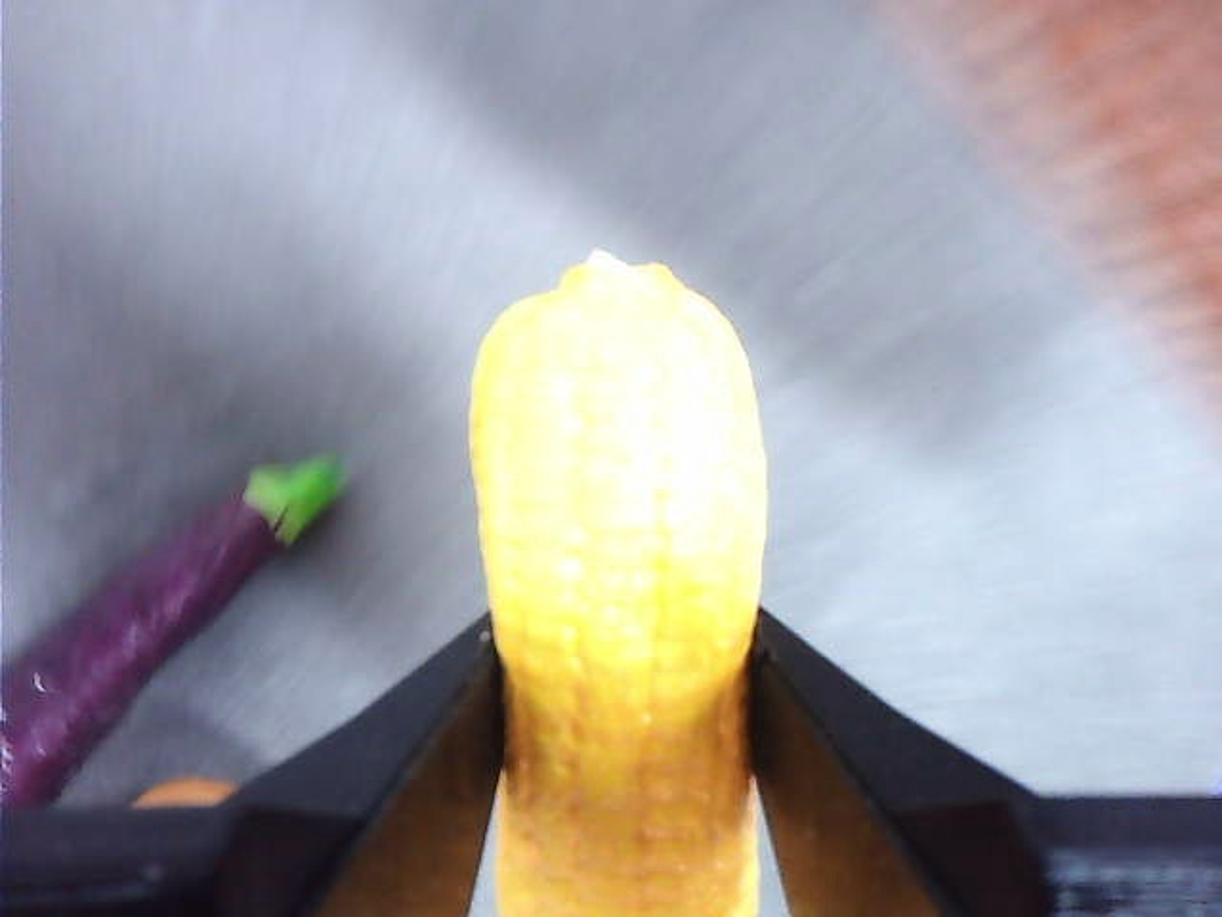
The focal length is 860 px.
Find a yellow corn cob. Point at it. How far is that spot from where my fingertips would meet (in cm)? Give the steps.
Where the fingertips would meet: pixel (624, 634), depth: about 13.3 cm
Yellow corn cob: pixel (617, 447), depth: about 11.5 cm
Ahead = object depth - fingertip depth = 11.5 - 13.3 = -1.8 cm
Right of the fingertips: about -0.1 cm
Down from the fingertips: about -2.8 cm
Straight-line distance = sqrt(ahead^2 + right^2 + down^2) = sqrt((-1.8)^2 + (-0.1)^2 + (-2.8)^2) = 3.3 cm
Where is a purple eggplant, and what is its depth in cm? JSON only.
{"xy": [79, 679], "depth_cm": 26.8}
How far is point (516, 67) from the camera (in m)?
0.386
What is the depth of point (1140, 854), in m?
0.070
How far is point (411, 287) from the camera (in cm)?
35.5
